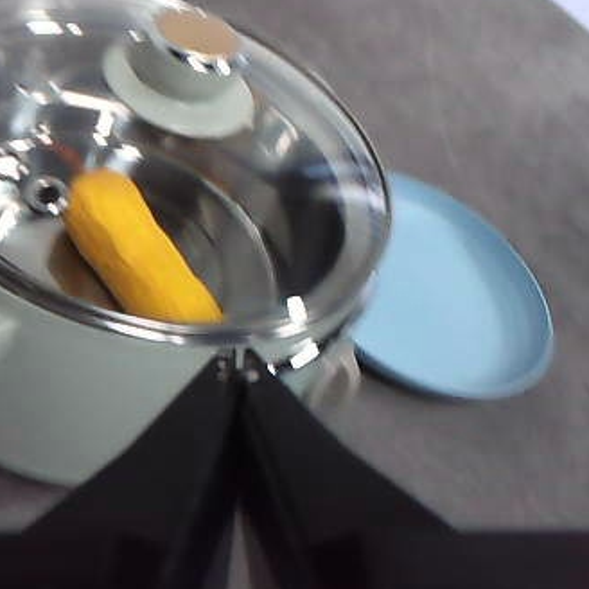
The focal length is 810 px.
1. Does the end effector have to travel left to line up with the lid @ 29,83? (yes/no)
Yes
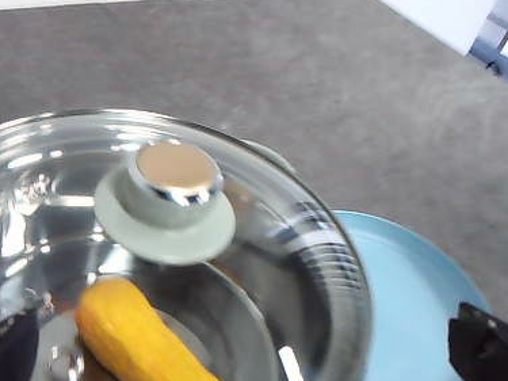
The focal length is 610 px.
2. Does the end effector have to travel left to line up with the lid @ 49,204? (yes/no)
Yes
